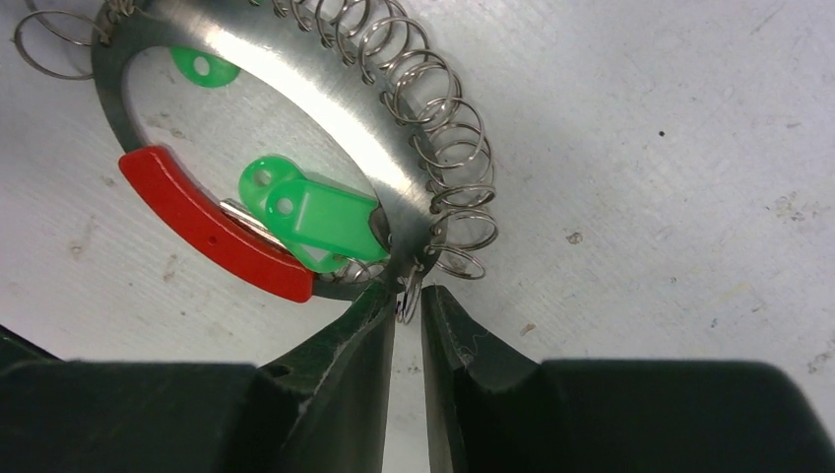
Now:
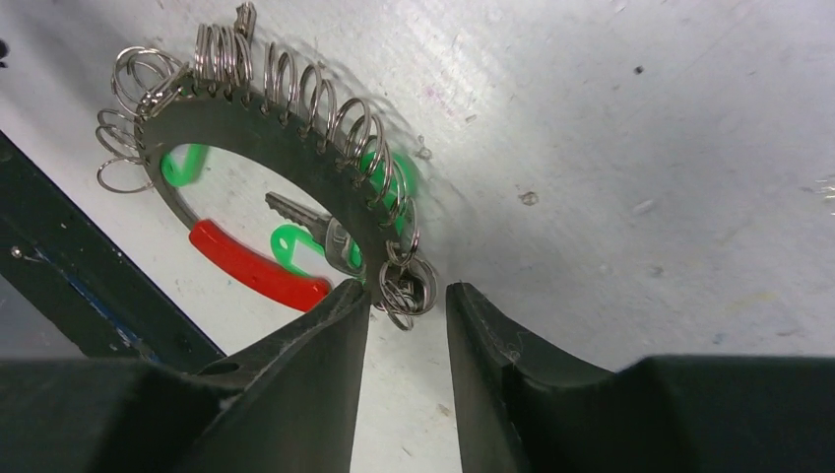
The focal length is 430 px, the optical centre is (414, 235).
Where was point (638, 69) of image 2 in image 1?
[661, 133]
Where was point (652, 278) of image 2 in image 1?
[668, 286]
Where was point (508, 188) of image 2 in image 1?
[557, 232]
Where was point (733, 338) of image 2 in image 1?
[723, 320]
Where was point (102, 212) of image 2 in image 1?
[39, 318]
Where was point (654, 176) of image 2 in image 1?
[671, 210]
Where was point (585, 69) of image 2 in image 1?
[622, 134]
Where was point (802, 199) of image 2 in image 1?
[765, 215]
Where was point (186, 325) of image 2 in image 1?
hidden
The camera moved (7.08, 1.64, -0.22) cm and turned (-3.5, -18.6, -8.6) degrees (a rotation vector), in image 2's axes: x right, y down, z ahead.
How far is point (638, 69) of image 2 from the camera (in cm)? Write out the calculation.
Same point in image 1: (661, 133)
Lens distortion: small
With the camera's turn undone = (661, 133) rotated by (3.5, 18.6, 8.6) degrees = (928, 131)
Parallax in x = 928 - 638 = 290 px
Pixels from centre = 928 - 414 = 514 px
Depth = (focal length * move right - pixels from centre * move ahead) / parallax = (430 * 7.08 - 514 * (-0.22)) / 290 = (3044.4 - (-113.08)) / 290 = 3157.48 / 290 = 10.9 cm
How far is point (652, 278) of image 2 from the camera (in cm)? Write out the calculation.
Same point in image 1: (668, 286)
Lens distortion: small
With the camera's turn undone = (668, 286) rotated by (3.5, 18.6, 8.6) degrees = (893, 332)
Parallax in x = 893 - 652 = 241 px
Pixels from centre = 893 - 414 = 479 px
Depth = (focal length * move right - pixels from centre * move ahead) / parallax = (430 * 7.08 - 479 * (-0.22)) / 241 = (3044.4 - (-105.38)) / 241 = 3149.78 / 241 = 13.1 cm
